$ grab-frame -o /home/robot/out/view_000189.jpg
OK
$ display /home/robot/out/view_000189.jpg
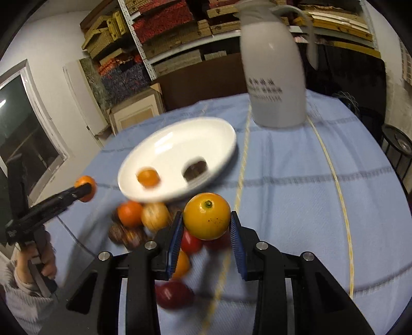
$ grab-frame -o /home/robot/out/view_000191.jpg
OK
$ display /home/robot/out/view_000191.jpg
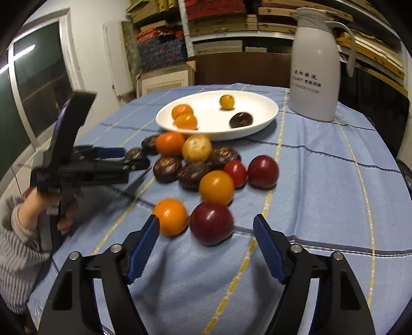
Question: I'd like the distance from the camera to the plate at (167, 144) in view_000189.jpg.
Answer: 386 millimetres

